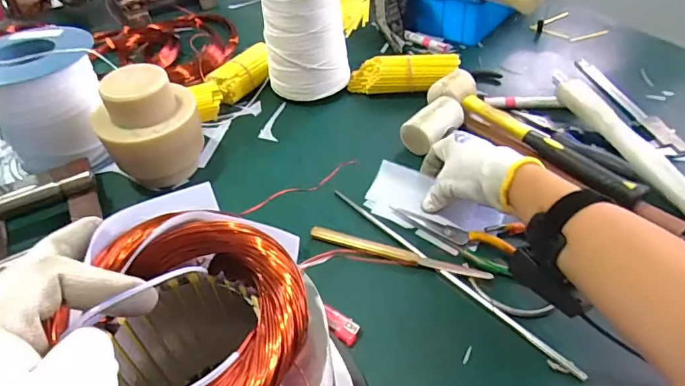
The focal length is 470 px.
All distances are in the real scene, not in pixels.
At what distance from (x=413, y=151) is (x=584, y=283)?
0.952 feet

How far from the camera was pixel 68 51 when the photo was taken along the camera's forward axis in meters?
0.55

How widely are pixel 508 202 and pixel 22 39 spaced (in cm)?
59.1

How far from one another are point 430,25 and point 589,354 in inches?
23.00

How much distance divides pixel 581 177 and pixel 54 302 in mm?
499

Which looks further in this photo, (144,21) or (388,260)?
(144,21)

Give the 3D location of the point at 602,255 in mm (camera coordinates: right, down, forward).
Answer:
(174, 41, 312)

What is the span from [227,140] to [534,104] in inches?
16.53

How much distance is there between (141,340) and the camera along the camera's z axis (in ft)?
0.95

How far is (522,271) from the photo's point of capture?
40.7 centimetres

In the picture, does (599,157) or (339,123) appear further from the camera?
(339,123)

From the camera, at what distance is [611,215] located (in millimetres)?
316

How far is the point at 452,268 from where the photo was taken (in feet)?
1.51

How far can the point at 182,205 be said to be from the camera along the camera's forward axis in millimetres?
294

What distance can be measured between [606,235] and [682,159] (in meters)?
0.36

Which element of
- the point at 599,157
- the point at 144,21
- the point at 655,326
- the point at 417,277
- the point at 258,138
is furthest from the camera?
the point at 144,21

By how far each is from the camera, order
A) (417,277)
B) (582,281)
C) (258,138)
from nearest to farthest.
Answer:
(582,281)
(417,277)
(258,138)

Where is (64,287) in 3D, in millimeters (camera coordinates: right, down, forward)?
(-117, 40, 200)

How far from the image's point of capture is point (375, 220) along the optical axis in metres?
0.52

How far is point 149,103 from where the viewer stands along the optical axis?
0.54 metres

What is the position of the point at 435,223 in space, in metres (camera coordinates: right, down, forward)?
(0.099, 0.032, 0.500)

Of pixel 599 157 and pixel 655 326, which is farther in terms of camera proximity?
pixel 599 157

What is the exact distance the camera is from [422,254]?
18.79 inches
